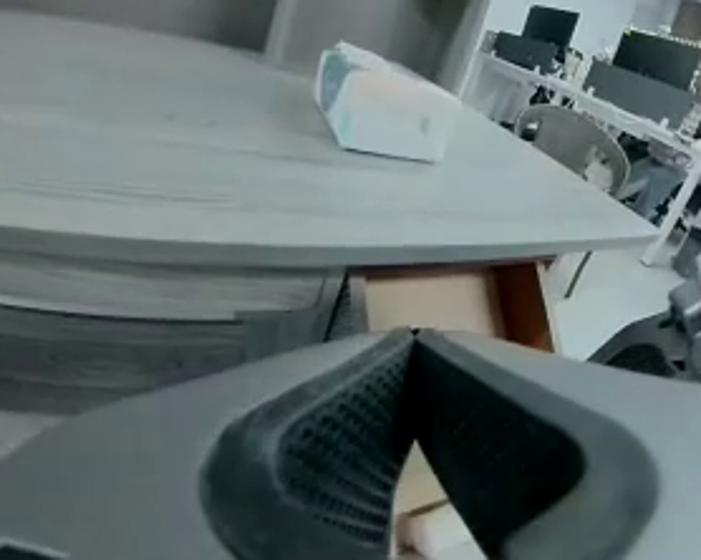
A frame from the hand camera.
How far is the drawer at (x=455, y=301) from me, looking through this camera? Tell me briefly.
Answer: About 34.9 centimetres from the camera.
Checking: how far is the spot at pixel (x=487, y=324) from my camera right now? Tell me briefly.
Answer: Maybe 35.3 centimetres.
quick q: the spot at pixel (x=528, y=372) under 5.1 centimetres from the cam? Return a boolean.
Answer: false
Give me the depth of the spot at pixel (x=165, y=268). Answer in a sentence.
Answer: I'd estimate 20.6 centimetres.
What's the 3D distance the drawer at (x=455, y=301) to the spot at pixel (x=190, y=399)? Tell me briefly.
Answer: 29.7 centimetres or so.
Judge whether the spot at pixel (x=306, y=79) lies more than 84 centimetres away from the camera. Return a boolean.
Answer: false
